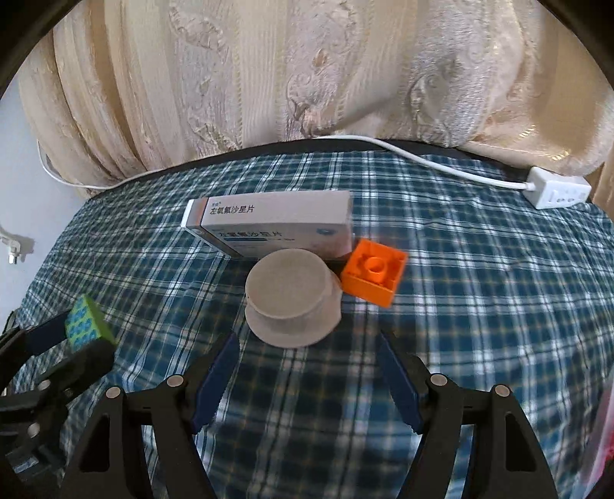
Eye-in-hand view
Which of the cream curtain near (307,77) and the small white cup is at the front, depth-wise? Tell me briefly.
The small white cup, by the look of it.
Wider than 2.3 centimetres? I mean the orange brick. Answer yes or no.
Yes
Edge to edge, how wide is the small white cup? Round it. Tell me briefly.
Best guess: 6 centimetres.
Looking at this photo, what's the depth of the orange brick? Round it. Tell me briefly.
About 13 centimetres from the camera.
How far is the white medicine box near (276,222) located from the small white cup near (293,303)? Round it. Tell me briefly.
I get 4 centimetres.
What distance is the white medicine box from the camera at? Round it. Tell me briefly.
Estimated at 12 centimetres.
